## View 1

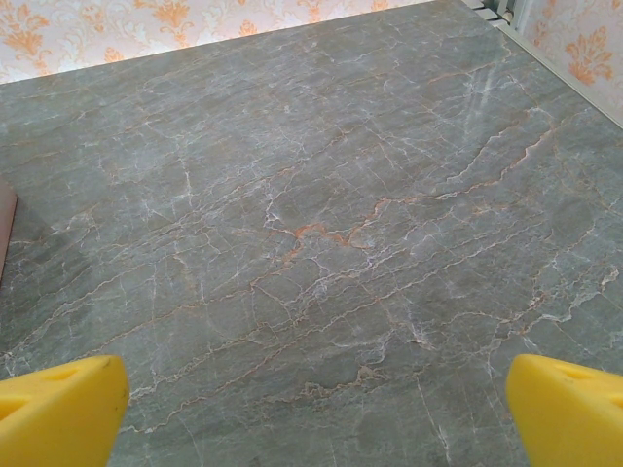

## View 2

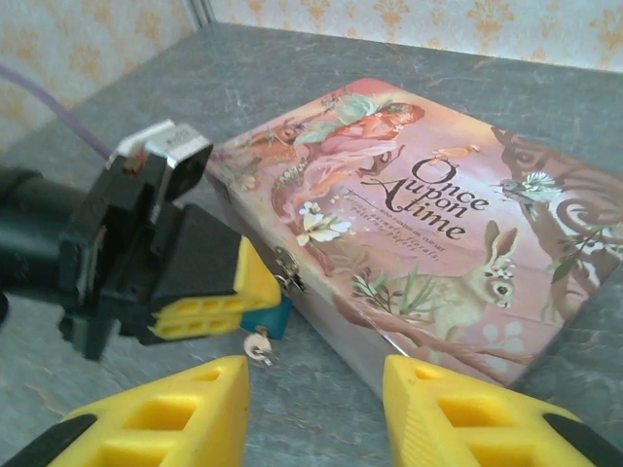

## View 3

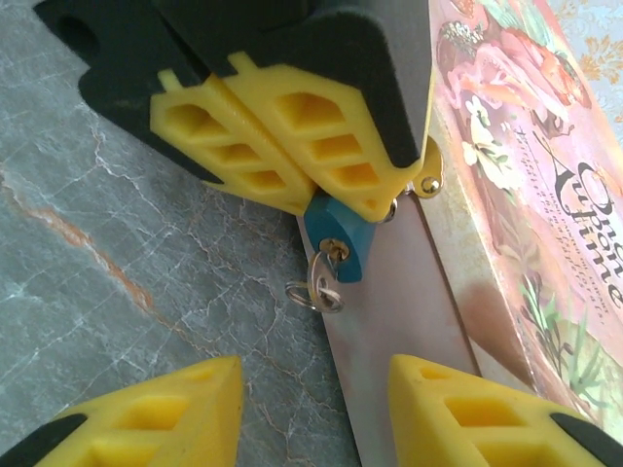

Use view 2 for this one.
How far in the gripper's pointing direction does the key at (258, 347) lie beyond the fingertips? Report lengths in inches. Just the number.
3.7
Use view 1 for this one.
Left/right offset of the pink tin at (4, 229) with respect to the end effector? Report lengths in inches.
left: 7.4
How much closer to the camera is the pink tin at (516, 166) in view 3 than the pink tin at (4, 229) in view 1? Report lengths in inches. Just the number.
3.4
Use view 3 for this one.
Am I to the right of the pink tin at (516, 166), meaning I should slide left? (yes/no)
no
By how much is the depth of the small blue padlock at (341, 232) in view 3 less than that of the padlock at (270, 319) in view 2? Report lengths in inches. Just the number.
4.7
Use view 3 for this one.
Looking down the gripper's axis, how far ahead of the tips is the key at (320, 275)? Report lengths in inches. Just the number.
0.5
